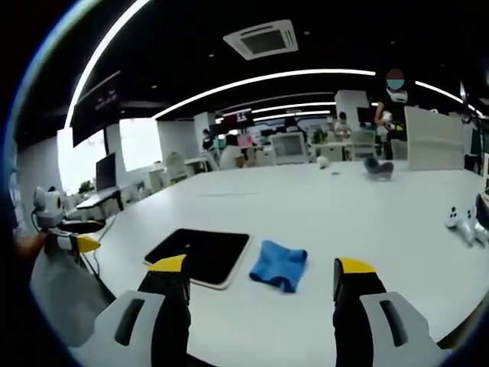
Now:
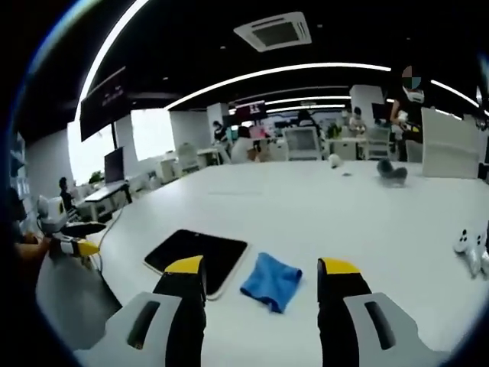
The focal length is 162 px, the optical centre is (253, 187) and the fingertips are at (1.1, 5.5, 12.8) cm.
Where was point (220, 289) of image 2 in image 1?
[228, 277]
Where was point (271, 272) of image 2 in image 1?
[277, 256]
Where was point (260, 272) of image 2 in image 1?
[267, 257]
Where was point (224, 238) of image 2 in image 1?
[226, 232]
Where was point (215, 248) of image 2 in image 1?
[219, 242]
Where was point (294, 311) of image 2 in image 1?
[305, 290]
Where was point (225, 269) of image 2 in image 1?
[230, 260]
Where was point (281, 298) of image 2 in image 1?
[291, 278]
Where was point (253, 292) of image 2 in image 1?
[262, 275]
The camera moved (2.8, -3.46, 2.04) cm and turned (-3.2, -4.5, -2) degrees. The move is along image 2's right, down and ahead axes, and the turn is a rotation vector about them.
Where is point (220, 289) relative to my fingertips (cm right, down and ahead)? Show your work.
Same point in image 1: (228, 277)
Lens distortion: too large to triangulate
Estimated depth ~ 22.7 cm
Right of the camera ~ -5.5 cm
Down from the camera ~ 17.0 cm
Offset = (right, down, depth) - fingertips = (-5.5, 17.0, 22.7) - (1.1, 5.5, 12.8) = (-6.6, 11.5, 9.9) cm
Between the fingers? no
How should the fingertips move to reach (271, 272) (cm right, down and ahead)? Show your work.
Same point in image 1: (277, 256)
Lens distortion: too large to triangulate
Estimated depth ~ 23.5 cm
Right of the camera ~ 3.0 cm
Down from the camera ~ 13.7 cm
Offset = (right, down, depth) - fingertips = (3.0, 13.7, 23.5) - (1.1, 5.5, 12.8) = (1.9, 8.2, 10.7) cm
Between the fingers? no
